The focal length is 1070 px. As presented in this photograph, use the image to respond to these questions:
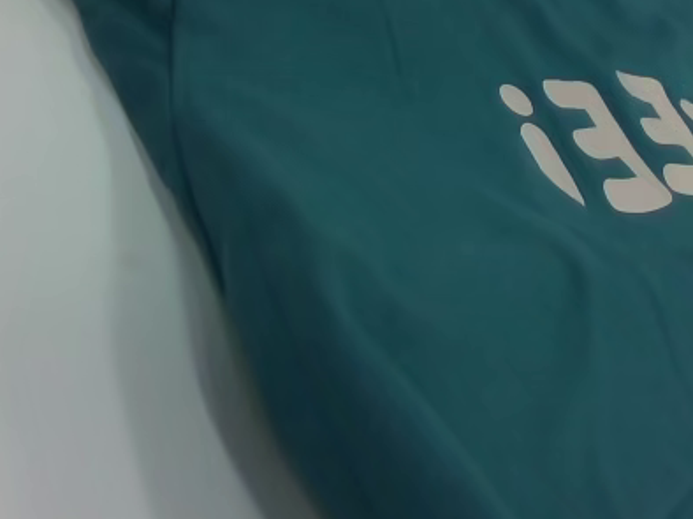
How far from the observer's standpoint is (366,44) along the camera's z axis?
320 millimetres

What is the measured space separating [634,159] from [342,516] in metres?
0.194

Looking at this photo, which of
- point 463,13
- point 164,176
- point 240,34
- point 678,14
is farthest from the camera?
point 678,14

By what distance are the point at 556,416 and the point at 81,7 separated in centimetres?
15.5

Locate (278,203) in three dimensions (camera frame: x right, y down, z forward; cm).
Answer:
(-1.5, -1.3, 24.0)

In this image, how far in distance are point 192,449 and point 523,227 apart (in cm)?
12.7

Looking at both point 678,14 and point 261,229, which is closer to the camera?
point 261,229

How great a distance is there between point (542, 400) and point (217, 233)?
89mm

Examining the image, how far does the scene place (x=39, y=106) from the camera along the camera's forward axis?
24.4cm

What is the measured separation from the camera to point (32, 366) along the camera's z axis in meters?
0.206

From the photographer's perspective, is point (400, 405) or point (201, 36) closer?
point (400, 405)

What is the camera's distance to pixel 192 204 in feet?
0.819

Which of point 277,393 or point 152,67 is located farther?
point 152,67

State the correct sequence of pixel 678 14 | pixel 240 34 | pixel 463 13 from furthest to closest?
pixel 678 14 → pixel 463 13 → pixel 240 34

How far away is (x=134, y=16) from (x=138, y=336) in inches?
3.49

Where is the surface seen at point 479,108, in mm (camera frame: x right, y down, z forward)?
(41, -47, 332)

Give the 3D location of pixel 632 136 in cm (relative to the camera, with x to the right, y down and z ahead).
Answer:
(9.7, -4.2, 37.1)

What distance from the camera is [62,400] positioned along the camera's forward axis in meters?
0.206

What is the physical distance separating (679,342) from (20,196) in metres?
0.187

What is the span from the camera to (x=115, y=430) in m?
0.208

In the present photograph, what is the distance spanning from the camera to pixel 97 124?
9.84 inches

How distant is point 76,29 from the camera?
10.41 inches

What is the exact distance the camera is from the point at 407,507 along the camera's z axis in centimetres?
21.3
